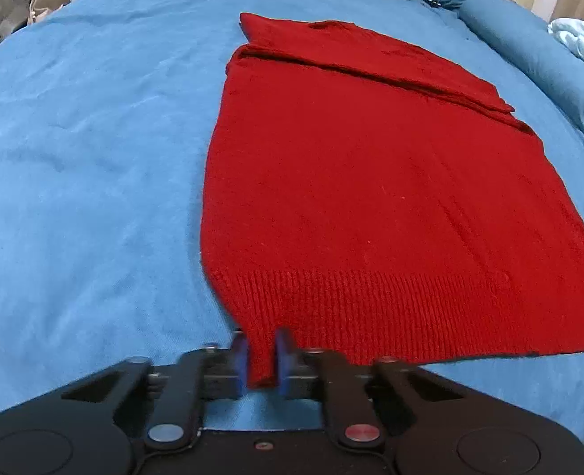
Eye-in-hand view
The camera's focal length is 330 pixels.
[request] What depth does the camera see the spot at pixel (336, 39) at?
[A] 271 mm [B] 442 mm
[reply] [B] 442 mm
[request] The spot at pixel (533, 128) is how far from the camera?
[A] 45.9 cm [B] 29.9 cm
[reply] [A] 45.9 cm
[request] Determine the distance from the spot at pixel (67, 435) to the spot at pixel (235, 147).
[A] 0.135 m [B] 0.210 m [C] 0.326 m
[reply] [B] 0.210 m
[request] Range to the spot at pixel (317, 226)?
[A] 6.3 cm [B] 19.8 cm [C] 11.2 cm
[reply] [B] 19.8 cm
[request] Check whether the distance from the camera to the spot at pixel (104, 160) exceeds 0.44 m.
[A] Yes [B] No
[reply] [B] No
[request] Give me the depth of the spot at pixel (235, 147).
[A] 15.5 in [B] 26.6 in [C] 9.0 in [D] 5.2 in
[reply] [C] 9.0 in
